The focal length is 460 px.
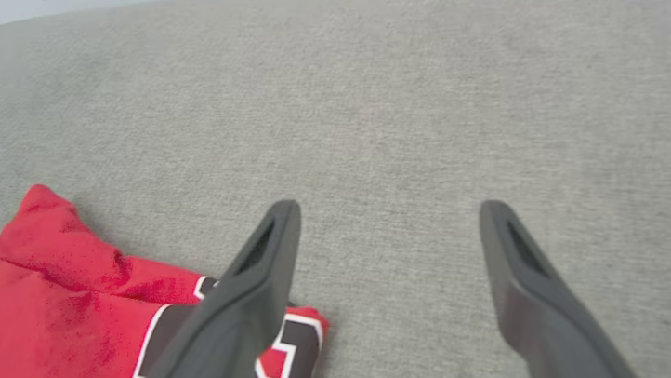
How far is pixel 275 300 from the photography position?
85mm

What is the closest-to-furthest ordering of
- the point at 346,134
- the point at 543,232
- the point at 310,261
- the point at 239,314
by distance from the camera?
the point at 239,314, the point at 543,232, the point at 310,261, the point at 346,134

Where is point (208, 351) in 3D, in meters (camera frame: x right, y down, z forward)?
(-0.019, 0.024, 0.070)

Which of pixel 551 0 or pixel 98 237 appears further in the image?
pixel 551 0

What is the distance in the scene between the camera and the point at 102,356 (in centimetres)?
20.4

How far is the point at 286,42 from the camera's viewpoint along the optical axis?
347 mm

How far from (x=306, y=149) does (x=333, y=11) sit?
0.151 m

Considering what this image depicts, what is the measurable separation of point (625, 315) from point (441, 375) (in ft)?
0.254

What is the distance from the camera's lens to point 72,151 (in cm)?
34.0

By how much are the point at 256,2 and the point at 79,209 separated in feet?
0.763

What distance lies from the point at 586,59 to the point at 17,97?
459mm

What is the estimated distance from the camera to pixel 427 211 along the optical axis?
0.721ft

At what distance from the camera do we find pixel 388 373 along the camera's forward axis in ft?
0.609

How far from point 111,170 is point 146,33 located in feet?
0.584

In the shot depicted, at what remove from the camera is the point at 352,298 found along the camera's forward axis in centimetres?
20.7

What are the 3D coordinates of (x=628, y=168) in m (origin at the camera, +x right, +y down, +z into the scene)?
(0.139, -0.010, 0.201)

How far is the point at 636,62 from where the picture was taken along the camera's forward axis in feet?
0.779

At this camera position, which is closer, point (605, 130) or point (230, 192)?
point (605, 130)

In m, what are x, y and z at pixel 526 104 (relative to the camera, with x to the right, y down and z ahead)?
(0.105, -0.047, 0.240)

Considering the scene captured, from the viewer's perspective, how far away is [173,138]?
0.313 m

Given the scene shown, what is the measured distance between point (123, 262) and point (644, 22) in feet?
1.074

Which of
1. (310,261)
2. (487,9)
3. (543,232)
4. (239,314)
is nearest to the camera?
(239,314)

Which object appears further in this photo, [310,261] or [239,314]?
[310,261]
